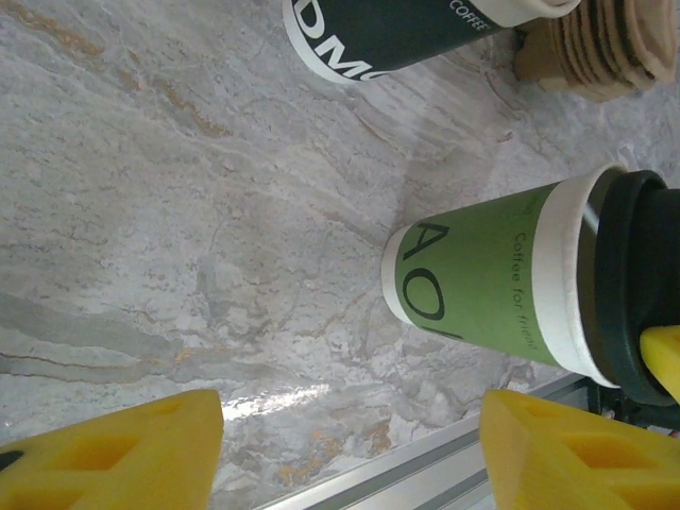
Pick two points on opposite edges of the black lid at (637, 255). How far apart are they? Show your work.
Actual span: about 8.2 cm
Edges: (637, 172), (637, 401)
Apparent span = 401 - 172 = 229 px
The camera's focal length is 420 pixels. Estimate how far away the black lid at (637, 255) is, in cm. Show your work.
Distance from the camera = focal length * actual span / apparent span = 420 * 8.2 / 229 = 15.0 cm
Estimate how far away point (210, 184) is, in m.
0.177
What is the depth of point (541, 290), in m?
0.148
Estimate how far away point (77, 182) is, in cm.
14.7
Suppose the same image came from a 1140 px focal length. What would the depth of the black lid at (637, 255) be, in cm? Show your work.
Distance from the camera = focal length * actual span / apparent span = 1140 * 8.2 / 229 = 40.8 cm
